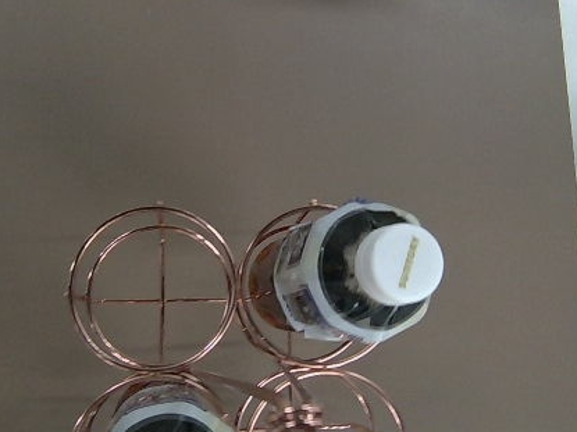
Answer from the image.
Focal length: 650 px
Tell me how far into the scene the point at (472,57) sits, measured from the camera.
I'd say 62.5 cm.
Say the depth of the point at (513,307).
58.4 cm, roughly.
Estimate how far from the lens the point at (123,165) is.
The depth is 53.7 cm.
